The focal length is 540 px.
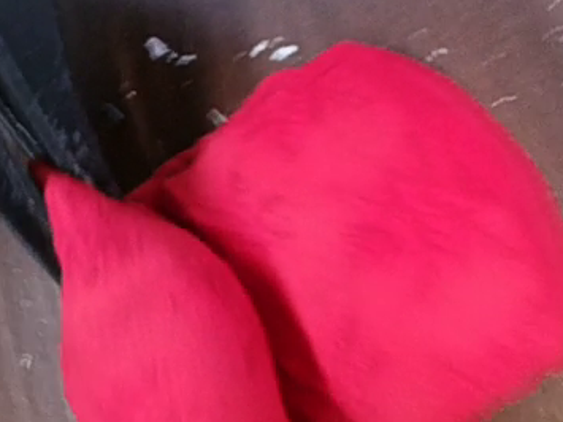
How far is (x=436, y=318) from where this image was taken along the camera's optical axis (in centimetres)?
9.9

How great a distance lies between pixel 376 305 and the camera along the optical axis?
10.2 centimetres

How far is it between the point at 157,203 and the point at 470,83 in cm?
7.8

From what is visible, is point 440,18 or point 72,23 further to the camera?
point 72,23

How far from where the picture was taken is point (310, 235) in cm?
10.8

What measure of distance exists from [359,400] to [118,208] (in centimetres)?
6.0

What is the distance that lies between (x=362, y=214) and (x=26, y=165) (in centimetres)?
6.7

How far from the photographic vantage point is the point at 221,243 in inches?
4.42

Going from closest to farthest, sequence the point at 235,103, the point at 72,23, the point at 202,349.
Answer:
the point at 202,349 < the point at 235,103 < the point at 72,23

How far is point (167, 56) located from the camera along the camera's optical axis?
0.473 ft

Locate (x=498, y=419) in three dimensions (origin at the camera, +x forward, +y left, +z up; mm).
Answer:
(103, -47, -44)

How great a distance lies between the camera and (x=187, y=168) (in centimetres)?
12.3

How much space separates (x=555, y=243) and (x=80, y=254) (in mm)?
94

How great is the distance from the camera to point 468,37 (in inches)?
4.78

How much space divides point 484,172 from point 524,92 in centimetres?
2.7

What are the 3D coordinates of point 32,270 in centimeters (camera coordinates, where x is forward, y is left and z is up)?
(14.2, 7.1, -1.7)

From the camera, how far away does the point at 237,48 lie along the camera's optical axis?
13.8 centimetres

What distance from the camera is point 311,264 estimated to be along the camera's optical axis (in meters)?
0.11

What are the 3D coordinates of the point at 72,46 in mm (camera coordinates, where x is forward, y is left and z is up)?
(156, 65, 52)

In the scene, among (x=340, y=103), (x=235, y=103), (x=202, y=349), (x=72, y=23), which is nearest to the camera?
(x=202, y=349)

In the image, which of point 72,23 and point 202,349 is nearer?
point 202,349

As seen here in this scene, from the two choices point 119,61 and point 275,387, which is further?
point 119,61
